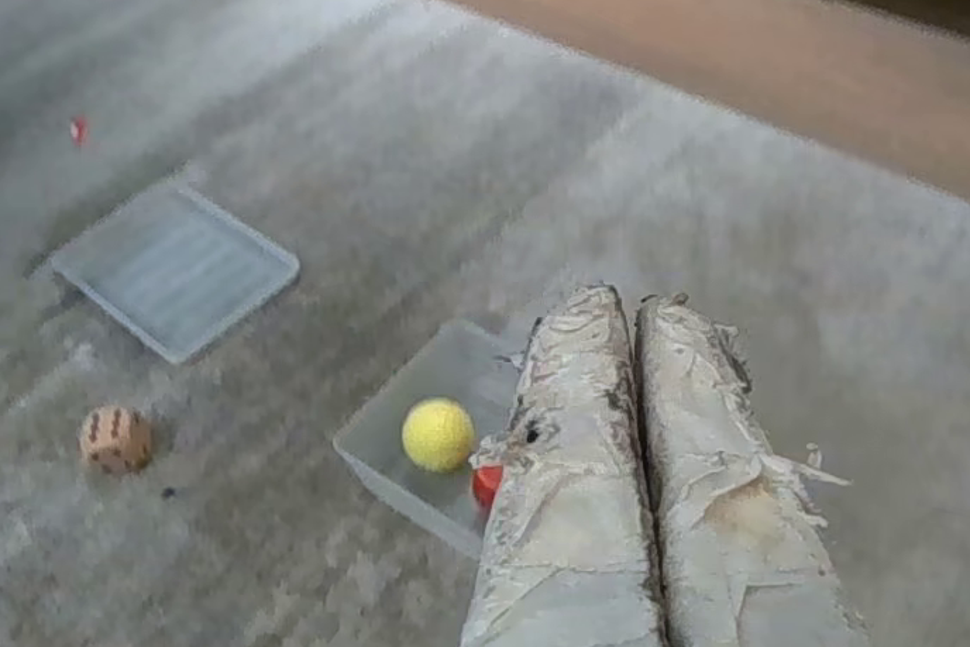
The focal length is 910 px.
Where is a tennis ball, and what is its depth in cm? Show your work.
Location: (437, 424)
Edges: (402, 435), (474, 435)
Apparent size = 474 - 402 = 72 px
Real size ≈ 6.7 cm
Distance = focal length · real size / apparent size = 910 · 6.7 / 72 = 84.7 cm
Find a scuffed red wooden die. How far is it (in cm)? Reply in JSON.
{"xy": [117, 432], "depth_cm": 88.0}
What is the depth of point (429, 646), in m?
0.773
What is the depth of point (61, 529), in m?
0.875
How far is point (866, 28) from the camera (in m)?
1.303
